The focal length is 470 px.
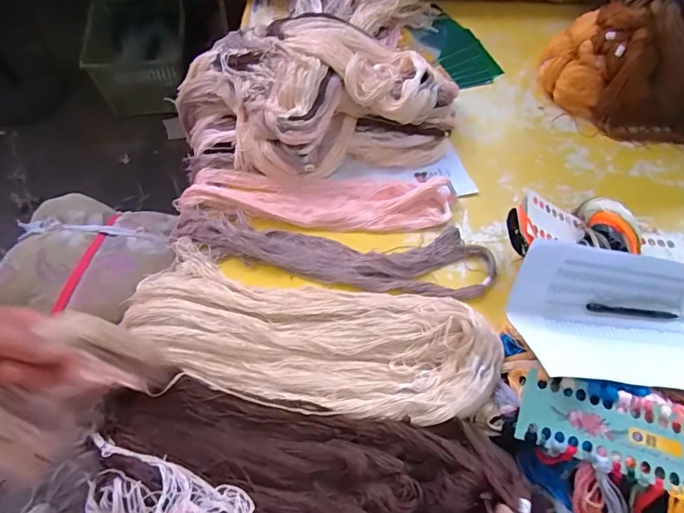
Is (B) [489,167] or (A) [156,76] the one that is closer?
(B) [489,167]

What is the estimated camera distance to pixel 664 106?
81.2 cm

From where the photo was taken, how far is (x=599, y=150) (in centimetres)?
82.9

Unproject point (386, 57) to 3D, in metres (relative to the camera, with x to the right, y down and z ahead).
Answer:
(0.074, -0.329, 0.773)

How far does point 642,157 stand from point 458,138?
329 millimetres

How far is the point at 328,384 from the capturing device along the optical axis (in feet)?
1.783

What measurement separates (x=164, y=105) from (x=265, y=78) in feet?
3.313

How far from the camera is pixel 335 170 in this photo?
0.739m

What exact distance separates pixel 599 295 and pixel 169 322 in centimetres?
53.5

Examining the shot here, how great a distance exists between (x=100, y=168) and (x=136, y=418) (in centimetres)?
122.1

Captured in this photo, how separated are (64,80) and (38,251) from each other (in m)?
1.260

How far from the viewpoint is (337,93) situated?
707mm

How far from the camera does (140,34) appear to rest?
152.6 centimetres

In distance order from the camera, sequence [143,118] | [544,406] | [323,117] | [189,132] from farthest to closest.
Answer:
[143,118] → [189,132] → [323,117] → [544,406]

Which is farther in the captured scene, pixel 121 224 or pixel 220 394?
pixel 121 224

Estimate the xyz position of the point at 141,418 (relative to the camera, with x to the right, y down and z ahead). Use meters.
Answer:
(-0.214, 0.173, 0.500)

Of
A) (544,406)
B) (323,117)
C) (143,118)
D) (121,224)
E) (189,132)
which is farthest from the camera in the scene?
(143,118)

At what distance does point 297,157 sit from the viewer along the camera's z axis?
70.0 centimetres

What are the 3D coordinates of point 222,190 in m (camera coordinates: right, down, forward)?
(-0.176, -0.097, 0.688)

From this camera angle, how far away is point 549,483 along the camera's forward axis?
0.496 meters

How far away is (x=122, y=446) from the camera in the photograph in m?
0.495

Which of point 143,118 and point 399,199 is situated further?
point 143,118

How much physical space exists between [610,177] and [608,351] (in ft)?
1.157
